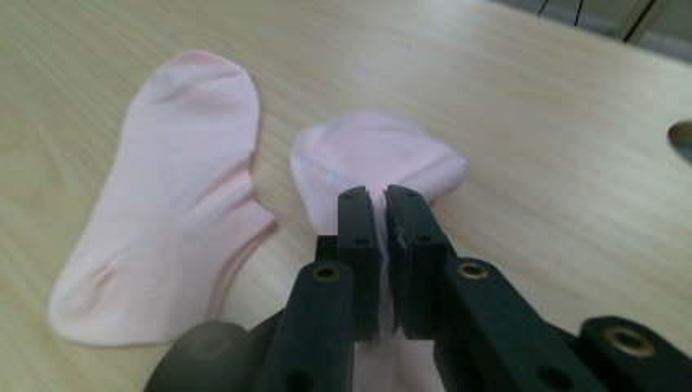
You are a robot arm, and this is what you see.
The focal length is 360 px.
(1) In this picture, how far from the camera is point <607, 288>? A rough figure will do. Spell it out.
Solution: One hundred fifty-two millimetres.
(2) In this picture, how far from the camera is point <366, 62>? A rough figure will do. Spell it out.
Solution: Two hundred fifty-five millimetres.
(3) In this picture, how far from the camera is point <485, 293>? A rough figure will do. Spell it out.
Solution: Sixty-four millimetres.
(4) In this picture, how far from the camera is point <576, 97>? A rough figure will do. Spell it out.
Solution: Two hundred thirty millimetres.
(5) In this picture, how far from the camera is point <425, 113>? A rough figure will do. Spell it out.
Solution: Two hundred twenty-two millimetres.
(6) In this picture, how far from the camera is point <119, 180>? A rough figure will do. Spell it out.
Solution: One hundred ninety-two millimetres.
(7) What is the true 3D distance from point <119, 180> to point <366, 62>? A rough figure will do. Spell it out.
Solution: One hundred seventy-five millimetres.
